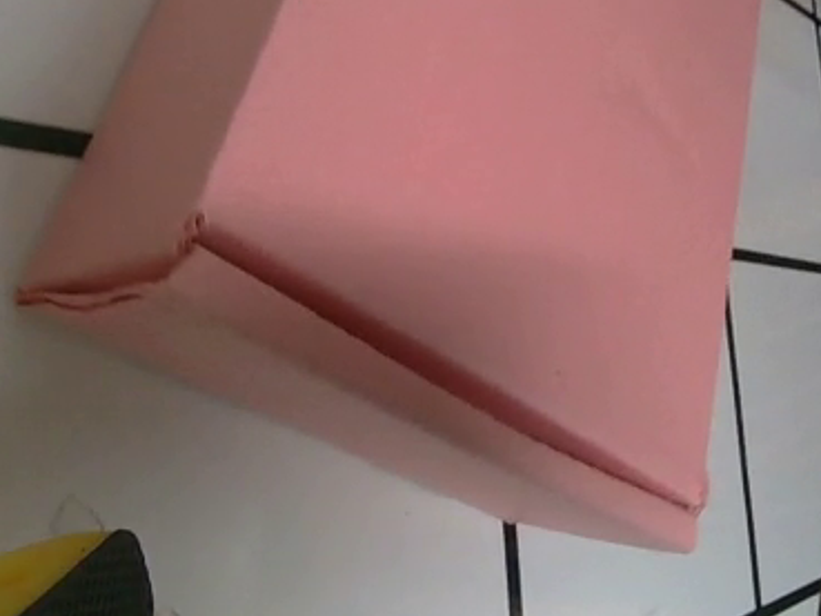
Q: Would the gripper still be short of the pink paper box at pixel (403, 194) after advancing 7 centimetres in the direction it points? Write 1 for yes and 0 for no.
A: 0
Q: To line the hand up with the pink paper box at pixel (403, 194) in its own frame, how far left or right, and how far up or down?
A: left: 1.0 centimetres and up: 3.1 centimetres
